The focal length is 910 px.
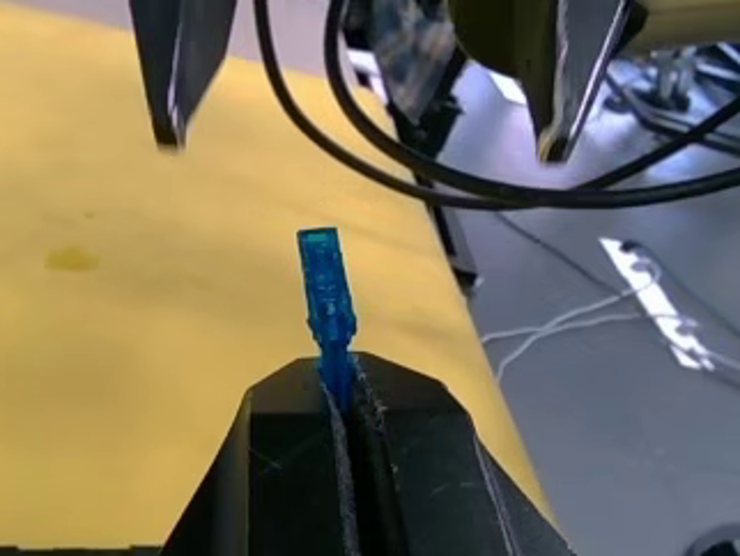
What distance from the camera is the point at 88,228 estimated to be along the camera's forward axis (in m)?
0.338

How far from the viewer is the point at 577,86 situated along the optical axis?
110mm

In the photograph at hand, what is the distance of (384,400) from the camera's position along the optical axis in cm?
8.1

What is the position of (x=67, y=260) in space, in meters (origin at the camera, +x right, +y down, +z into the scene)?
(-0.109, -0.006, 0.317)

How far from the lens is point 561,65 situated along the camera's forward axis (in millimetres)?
111

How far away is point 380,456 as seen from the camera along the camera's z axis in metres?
0.074

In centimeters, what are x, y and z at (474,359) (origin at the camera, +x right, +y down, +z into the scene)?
(4.0, 3.2, 36.0)

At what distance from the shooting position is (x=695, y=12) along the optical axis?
0.291m

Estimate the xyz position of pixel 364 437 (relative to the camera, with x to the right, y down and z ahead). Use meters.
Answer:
(-0.001, 0.014, 0.079)

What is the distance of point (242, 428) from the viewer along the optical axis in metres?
0.076

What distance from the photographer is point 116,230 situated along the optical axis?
0.344 m

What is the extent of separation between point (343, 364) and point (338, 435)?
0.053 feet

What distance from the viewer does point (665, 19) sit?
0.972 ft
